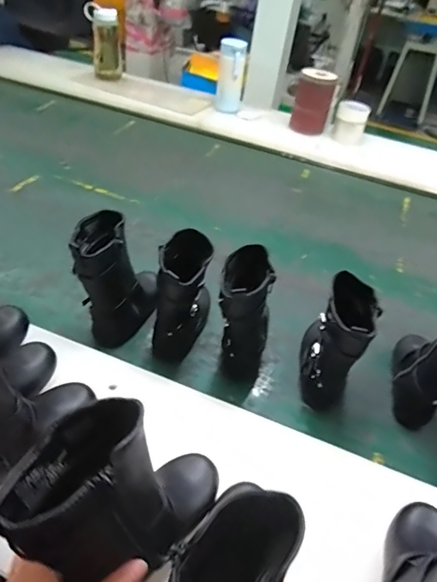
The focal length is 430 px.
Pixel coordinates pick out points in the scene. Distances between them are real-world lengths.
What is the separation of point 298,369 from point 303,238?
356 mm

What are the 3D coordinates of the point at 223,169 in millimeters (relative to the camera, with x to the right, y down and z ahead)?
(13, -316, 1131)

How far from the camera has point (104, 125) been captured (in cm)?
119.1

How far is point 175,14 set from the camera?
147.8cm

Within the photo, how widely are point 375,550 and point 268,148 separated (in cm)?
103.2

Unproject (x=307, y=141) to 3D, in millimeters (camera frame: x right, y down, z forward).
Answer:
(247, -416, 1210)

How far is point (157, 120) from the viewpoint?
51.43 inches

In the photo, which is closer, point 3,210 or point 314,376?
point 314,376

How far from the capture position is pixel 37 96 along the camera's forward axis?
4.116 feet

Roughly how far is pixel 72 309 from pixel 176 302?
0.223m

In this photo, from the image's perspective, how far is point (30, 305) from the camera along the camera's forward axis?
658mm

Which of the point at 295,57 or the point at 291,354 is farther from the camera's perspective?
the point at 295,57

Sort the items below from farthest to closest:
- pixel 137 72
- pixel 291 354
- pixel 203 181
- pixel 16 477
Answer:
pixel 137 72
pixel 203 181
pixel 291 354
pixel 16 477

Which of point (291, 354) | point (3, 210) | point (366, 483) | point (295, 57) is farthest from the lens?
point (295, 57)

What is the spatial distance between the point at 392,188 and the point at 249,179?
0.365 m

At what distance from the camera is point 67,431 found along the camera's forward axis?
278 mm

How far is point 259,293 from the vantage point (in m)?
0.497

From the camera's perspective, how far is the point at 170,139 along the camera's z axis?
120.7 centimetres

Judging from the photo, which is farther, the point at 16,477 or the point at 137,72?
the point at 137,72

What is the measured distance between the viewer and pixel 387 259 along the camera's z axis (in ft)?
2.888

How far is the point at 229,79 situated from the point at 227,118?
104 millimetres

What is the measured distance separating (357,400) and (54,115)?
3.674 ft

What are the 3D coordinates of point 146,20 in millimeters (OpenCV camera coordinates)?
(-244, -915, 1469)
